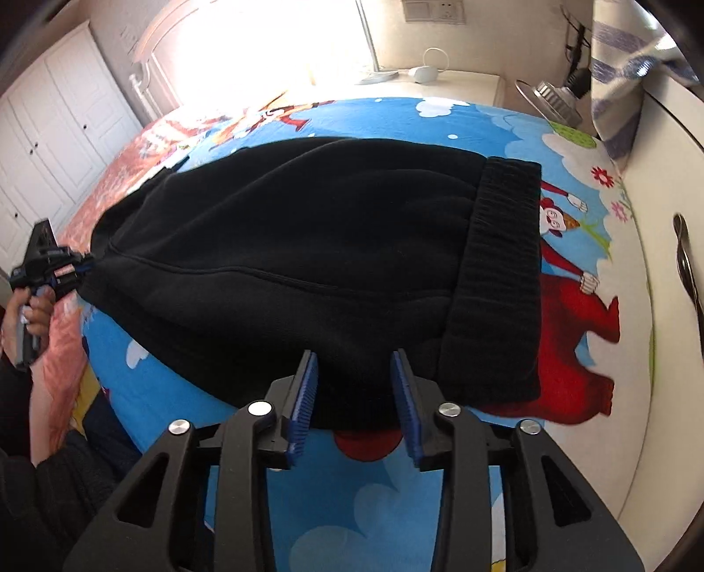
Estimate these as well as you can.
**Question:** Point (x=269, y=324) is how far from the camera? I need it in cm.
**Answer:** Looks like 14.7 cm.

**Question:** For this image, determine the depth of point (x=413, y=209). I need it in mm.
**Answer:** 170 mm.

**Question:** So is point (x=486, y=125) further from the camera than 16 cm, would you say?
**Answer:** yep

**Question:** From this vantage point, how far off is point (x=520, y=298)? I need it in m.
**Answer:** About 0.129 m from the camera.

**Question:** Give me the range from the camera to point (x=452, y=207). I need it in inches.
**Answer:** Roughly 6.5 in.

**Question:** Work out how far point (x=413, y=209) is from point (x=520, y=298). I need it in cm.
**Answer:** 8.8 cm or so.

